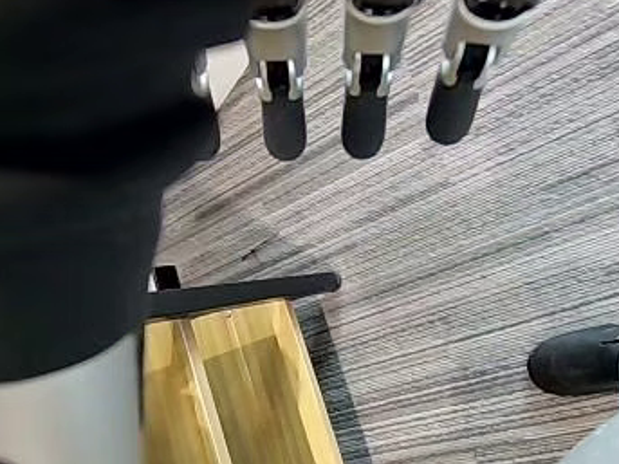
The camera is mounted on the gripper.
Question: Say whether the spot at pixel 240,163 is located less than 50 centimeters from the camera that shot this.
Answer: No.

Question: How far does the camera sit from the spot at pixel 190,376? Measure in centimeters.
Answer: 48.7 centimeters.

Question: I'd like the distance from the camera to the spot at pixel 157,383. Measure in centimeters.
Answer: 49.5 centimeters.

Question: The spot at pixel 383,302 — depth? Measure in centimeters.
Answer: 70.7 centimeters.

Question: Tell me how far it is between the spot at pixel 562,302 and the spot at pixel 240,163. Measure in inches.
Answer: 17.5 inches.

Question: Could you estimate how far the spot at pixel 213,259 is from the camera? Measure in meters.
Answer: 0.837 meters.

